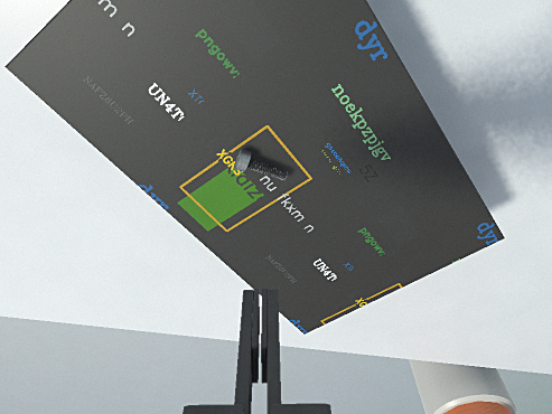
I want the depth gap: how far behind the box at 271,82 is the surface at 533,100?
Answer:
From the viewpoint, the surface at 533,100 is farther than the box at 271,82 by approximately 6cm.
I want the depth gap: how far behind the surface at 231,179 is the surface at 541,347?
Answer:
From the viewpoint, the surface at 541,347 is farther than the surface at 231,179 by approximately 17cm.
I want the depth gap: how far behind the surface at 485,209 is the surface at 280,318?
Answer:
From the viewpoint, the surface at 280,318 is farther than the surface at 485,209 by approximately 13cm.
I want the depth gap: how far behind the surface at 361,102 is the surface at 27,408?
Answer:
From the viewpoint, the surface at 27,408 is farther than the surface at 361,102 by approximately 160cm.
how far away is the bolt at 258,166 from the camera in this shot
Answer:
The distance from the camera to the bolt at 258,166 is 22cm.
